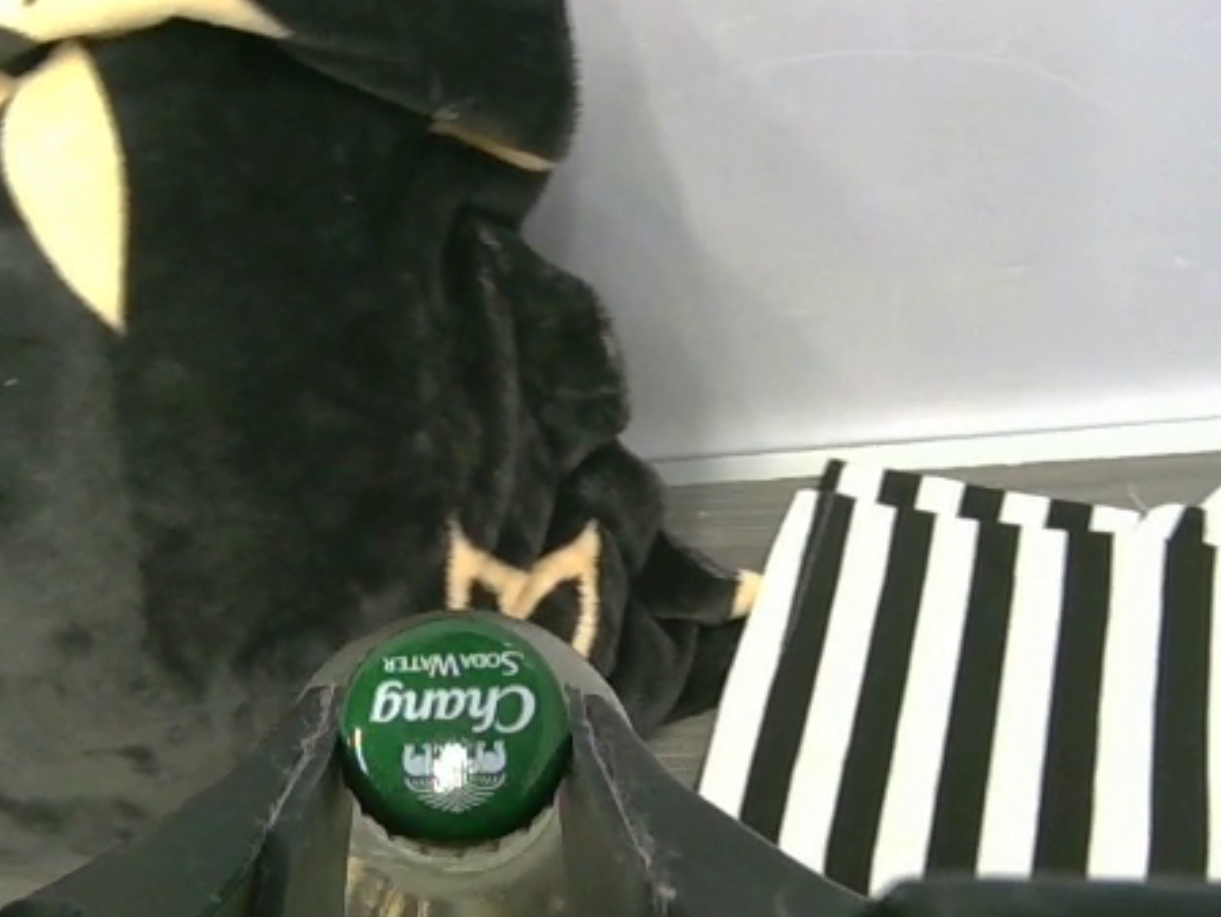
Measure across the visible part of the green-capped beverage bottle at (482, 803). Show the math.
Actual size ≈ 2.3 cm
Edges: (357, 797), (555, 808)
Size in pixels = √((555 − 357)² + (808 − 797)²) = 198 px
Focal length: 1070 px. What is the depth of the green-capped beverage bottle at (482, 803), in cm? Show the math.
Distance = focal length × actual size / size in pixels = 1070 × 2.3 / 198 = 12.4 cm
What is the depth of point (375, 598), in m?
0.384
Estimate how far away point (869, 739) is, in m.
0.459
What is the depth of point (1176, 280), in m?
0.443
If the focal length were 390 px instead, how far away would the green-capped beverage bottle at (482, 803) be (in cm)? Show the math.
Distance = focal length × actual size / size in pixels = 390 × 2.3 / 198 = 4.5 cm
